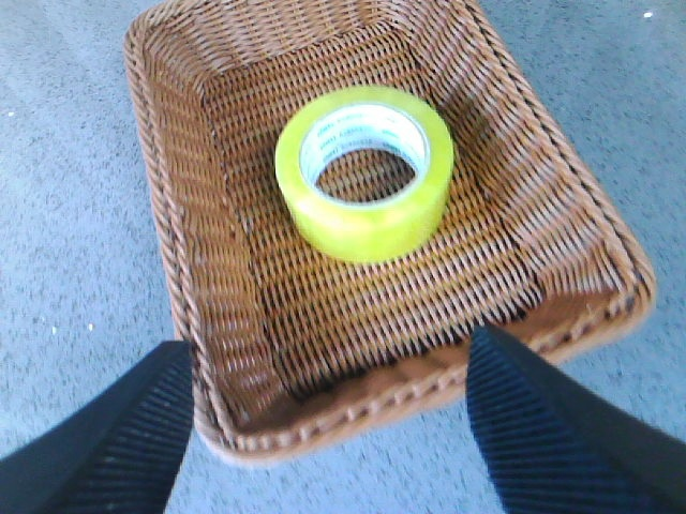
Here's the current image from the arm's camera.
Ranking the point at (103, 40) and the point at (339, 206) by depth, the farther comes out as the point at (103, 40).
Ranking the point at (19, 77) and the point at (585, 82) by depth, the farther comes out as the point at (19, 77).
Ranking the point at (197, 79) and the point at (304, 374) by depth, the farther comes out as the point at (197, 79).
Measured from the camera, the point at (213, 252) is thirty-three centimetres away.
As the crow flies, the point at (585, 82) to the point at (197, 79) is thirty centimetres.
